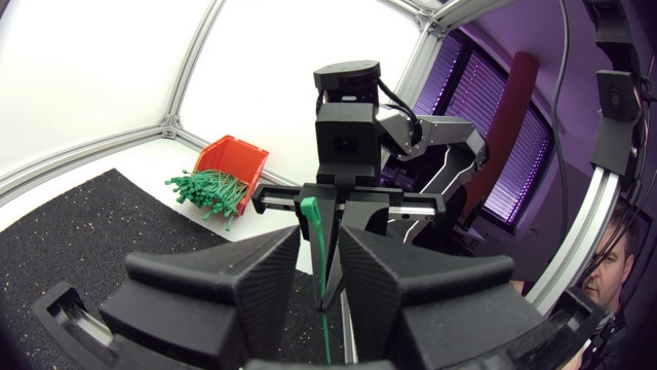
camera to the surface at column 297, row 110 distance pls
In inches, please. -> 29 inches
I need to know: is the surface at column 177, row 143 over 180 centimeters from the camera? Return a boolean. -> false
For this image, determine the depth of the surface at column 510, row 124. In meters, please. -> 1.73 meters
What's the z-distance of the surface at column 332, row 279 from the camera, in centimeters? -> 13 centimeters
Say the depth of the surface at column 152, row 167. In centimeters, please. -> 52 centimeters
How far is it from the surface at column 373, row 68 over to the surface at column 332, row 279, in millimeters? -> 181 millimeters
